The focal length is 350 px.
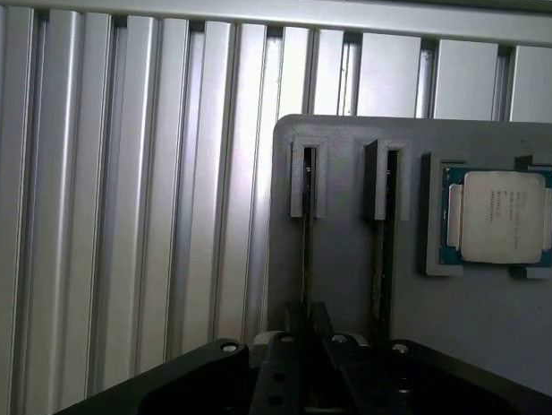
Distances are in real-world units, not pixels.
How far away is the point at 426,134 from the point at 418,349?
0.11 metres

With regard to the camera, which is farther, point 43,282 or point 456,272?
point 43,282

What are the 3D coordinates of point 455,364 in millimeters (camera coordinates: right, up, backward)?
(48, -41, -92)

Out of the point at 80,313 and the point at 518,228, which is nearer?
the point at 518,228

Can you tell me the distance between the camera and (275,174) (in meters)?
0.17

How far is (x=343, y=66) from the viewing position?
0.596ft

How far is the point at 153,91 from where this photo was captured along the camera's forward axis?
0.18 meters

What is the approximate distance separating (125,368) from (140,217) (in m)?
0.08

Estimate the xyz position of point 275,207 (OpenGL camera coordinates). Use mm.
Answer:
(0, 0, -175)

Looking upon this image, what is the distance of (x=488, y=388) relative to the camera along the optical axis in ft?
0.26

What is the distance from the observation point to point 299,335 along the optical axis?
0.12m

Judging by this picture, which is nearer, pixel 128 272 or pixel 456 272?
pixel 456 272

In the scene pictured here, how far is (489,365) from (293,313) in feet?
0.37

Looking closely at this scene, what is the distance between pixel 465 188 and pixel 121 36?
188mm

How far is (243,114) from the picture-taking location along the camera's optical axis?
18.2 centimetres

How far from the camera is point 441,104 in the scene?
0.586ft

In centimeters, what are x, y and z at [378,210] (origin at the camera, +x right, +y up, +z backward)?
(4.4, -0.1, -15.1)

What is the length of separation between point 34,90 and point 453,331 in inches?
9.73

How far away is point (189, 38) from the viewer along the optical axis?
18.2cm

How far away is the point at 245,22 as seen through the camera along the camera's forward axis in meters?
0.18

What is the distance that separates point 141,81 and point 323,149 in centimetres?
10.3
